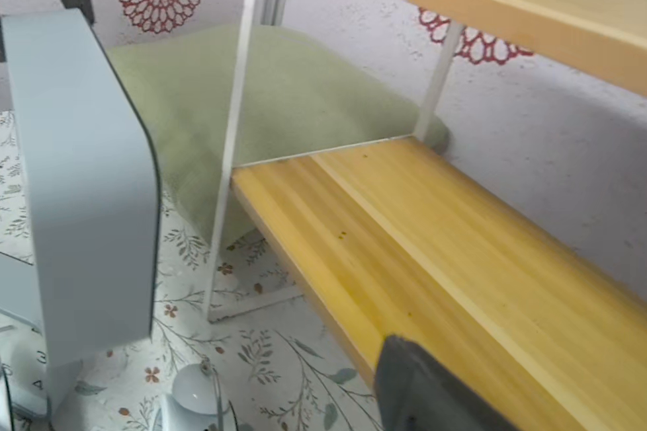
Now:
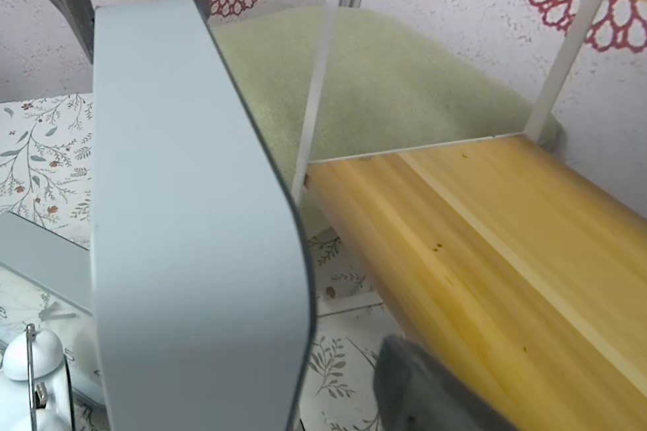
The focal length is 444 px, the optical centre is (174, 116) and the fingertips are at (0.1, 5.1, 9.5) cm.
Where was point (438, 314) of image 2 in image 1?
[342, 292]
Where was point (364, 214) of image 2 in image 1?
[281, 210]
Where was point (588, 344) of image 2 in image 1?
[458, 306]
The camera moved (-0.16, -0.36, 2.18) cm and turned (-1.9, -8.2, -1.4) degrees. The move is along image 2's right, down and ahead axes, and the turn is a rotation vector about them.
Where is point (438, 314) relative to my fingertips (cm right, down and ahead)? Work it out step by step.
In image 1: (342, 292)
Lens distortion: small
Without the rotation = (342, 292) rotated by (1.9, 8.2, 1.4) degrees = (412, 291)
Disparity in x = 412 − 438 = -26 px
Pixels from centre = 412 − 174 = 238 px
Depth = (focal length × move right − pixels from centre × move ahead) ÷ disparity = (444 × (-0.16) − 238 × 2.18) ÷ (-26) = (-71.04 − 518.84) ÷ (-26) = -589.88 ÷ (-26) = 22.7 cm
Right of the camera ≈ 13.5 cm
Down from the camera ≈ 9.5 cm
From the fingertips = (right, down, depth) − fingertips = (13.5, 9.5, 22.7) − (0.1, 5.1, 9.5) = (13.4, 4.4, 13.2) cm
Between the fingers? no
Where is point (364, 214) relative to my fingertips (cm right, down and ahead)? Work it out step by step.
In image 1: (281, 210)
Lens distortion: small
Without the rotation = (281, 210) rotated by (1.9, 8.2, 1.4) degrees = (348, 202)
Disparity in x = 348 − 364 = -16 px
Pixels from centre = 348 − 174 = 174 px
Depth = (focal length × move right − pixels from centre × move ahead) ÷ disparity = (444 × (-0.16) − 174 × 2.18) ÷ (-16) = (-71.04 − 379.32) ÷ (-16) = -450.36 ÷ (-16) = 28.1 cm
Right of the camera ≈ 12.1 cm
Down from the camera ≈ 5.8 cm
From the fingertips = (right, down, depth) − fingertips = (12.1, 5.8, 28.1) − (0.1, 5.1, 9.5) = (12.0, 0.7, 18.6) cm
Between the fingers? no
